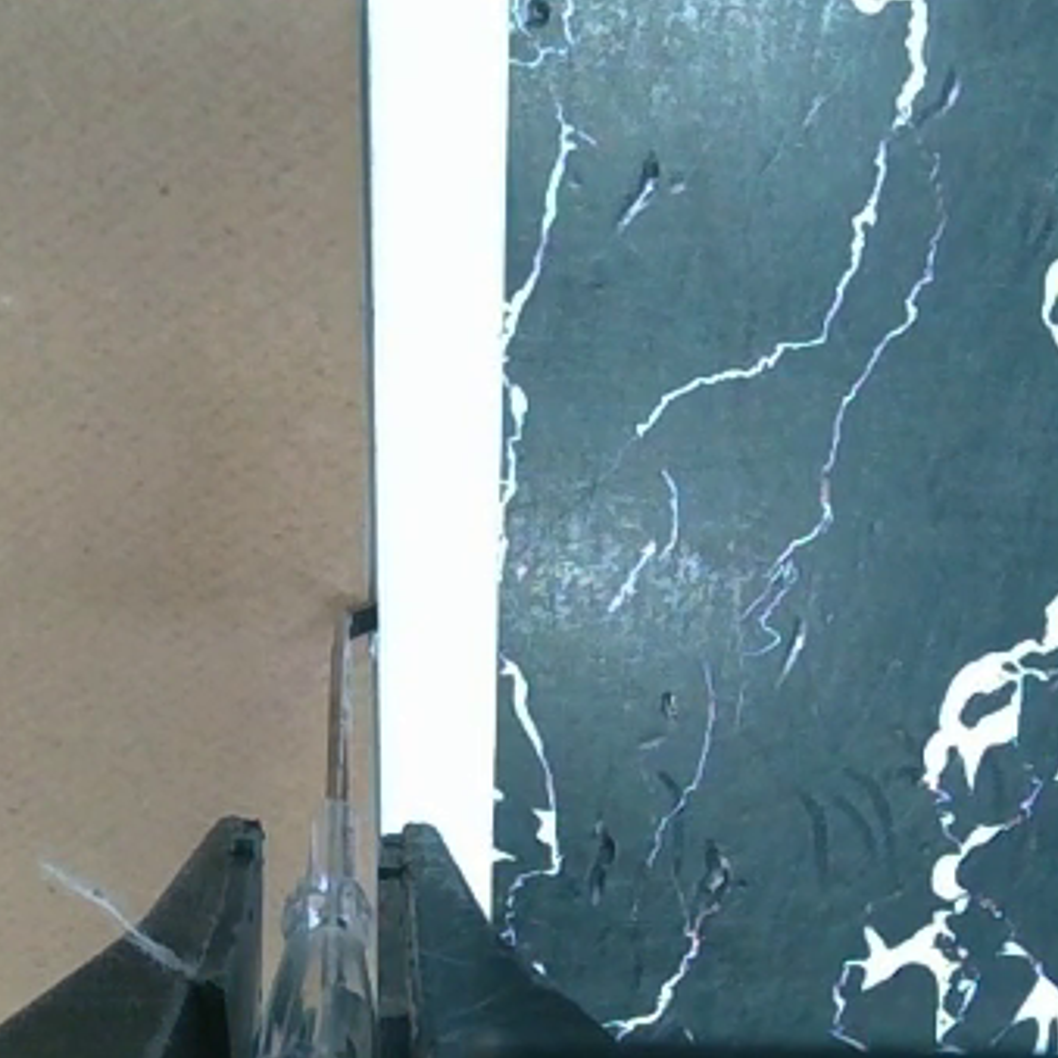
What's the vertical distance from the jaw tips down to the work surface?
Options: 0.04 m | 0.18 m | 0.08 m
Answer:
0.08 m
